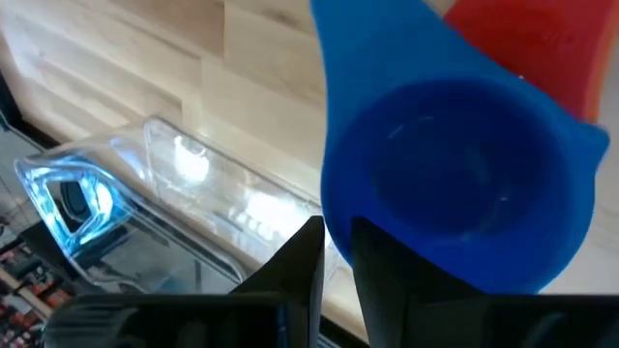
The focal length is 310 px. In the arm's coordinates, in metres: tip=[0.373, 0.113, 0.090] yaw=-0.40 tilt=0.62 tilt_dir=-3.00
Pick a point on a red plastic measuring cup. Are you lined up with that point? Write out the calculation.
Red plastic measuring cup: pixel (527, 43)
Where the gripper would land, going straight down: (378, 180)
Error right in the picture ≈ 0.036 m
Error up in the picture ≈ 0.046 m
Picture right, in the arm's axes = (cos(yaw), sin(yaw)) = (cos(-0.40), sin(-0.40)) = (0.921, -0.389)
Picture up, in the arm's axes = (-sin(yaw), cos(yaw)) = (0.389, 0.921)
Move = error right · picture right + error up · picture up = 0.036 · (0.921, -0.389) + 0.046 · (0.389, 0.921) = (0.051, 0.028) m
Target = tip + move = (0.373, 0.113) + (0.051, 0.028) = (0.424, 0.141) m
Distance to move = √(0.051² + 0.028²) = 0.058 m
Lined up (within 0.02 m)? 0.058 ≥ 0.02, so no
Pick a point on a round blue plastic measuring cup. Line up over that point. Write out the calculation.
Round blue plastic measuring cup: pixel (455, 184)
Where the gripper would land, going straight down: (378, 180)
Error right in the picture ≈ 0.029 m
Error up in the picture ≈ -0.001 m
Picture right, in the arm's axes = (cos(yaw), sin(yaw)) = (cos(-0.40), sin(-0.40)) = (0.921, -0.389)
Picture up, in the arm's axes = (-sin(yaw), cos(yaw)) = (0.389, 0.921)
Move = error right · picture right + error up · picture up = 0.029 · (0.921, -0.389) + (-0.001) · (0.389, 0.921) = (0.026, -0.012) m
Target = tip + move = (0.373, 0.113) + (0.026, -0.012) = (0.399, 0.101) m
Distance to move = √(0.026² + (-0.012)²) = 0.029 m
Lined up before the move (within 0.02 m)? 0.029 ≥ 0.02, so no
